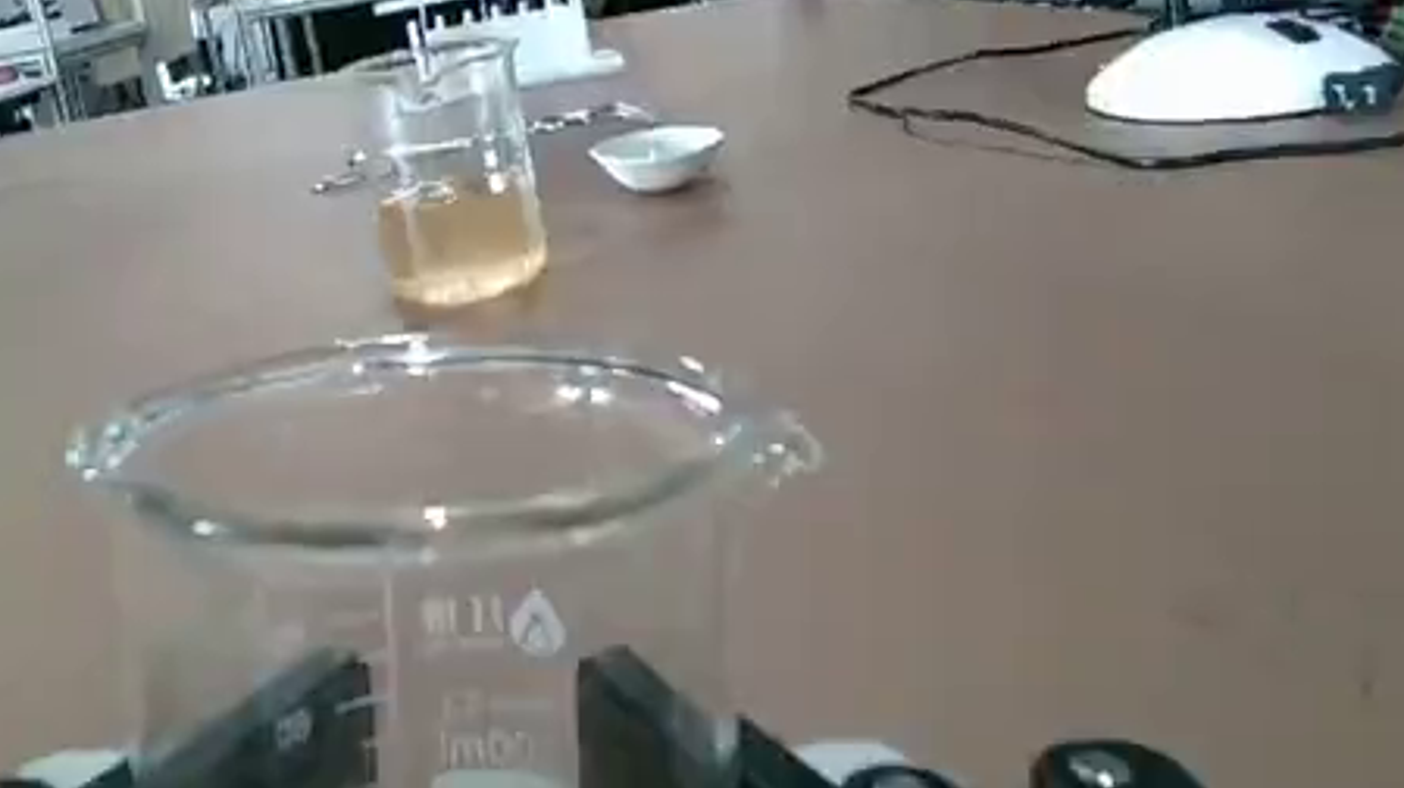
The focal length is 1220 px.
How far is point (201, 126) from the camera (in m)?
1.33
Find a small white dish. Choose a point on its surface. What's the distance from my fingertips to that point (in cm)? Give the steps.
Where the fingertips would meet: pixel (491, 648), depth ≈ 15.6 cm
Small white dish: pixel (661, 157), depth ≈ 63.2 cm
Forward = object depth − fingertip depth = 63.2 − 15.6 = 47.6 cm
Right of the fingertips ≈ 6.2 cm
Down from the fingertips ≈ -8.9 cm
Straight-line distance = √(forward² + right² + down²) = √(47.6² + 6.2² + (-8.9)²) = 48.8 cm
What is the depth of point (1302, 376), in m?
0.31
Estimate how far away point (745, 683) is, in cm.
23.1
